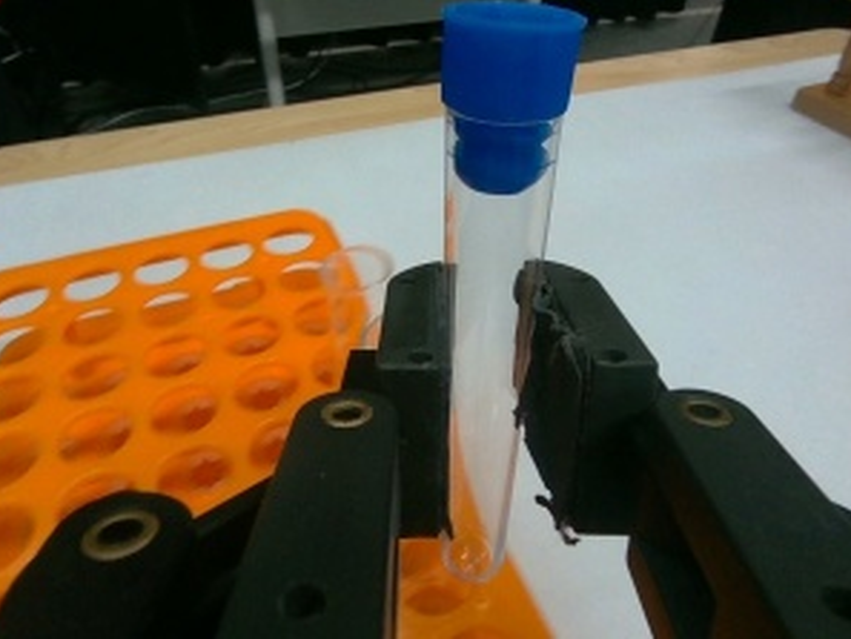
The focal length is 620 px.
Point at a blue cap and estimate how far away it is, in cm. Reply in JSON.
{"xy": [514, 67], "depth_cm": 5.7}
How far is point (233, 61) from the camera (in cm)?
199.5
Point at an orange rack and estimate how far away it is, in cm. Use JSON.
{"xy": [110, 368], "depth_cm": 18.4}
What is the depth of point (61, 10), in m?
1.620
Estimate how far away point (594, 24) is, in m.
2.414
